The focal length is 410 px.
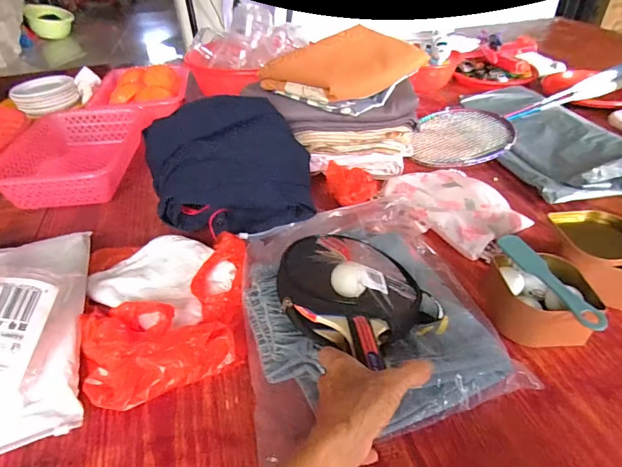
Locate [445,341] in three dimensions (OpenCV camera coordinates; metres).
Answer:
(0.147, 0.118, 0.453)

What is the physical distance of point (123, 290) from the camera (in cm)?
53.8

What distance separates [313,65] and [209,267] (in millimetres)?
396

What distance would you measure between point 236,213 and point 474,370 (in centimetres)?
39.5

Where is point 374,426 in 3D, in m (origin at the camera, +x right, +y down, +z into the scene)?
(0.046, 0.138, 0.296)

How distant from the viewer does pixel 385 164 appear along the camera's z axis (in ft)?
2.51

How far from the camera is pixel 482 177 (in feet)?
2.61

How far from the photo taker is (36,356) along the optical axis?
0.43 metres

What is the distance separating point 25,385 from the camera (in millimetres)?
418

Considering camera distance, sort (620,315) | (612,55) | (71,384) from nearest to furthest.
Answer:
(71,384), (620,315), (612,55)

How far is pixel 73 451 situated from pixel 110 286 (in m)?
0.20

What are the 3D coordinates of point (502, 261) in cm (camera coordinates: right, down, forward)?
(24.8, 3.7, 53.6)

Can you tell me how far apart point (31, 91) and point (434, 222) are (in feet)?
3.50

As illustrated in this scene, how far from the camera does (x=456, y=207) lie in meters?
0.66

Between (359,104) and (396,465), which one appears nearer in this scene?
(396,465)

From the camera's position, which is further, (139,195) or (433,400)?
(139,195)

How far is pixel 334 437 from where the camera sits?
27.2 cm

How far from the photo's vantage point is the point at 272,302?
48.6 centimetres

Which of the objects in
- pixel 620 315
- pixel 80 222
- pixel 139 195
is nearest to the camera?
pixel 620 315

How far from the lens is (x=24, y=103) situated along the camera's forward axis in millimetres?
1062

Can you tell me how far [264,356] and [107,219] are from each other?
1.385 ft

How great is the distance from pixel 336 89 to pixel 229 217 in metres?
0.28

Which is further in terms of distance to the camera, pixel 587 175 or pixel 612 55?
pixel 612 55
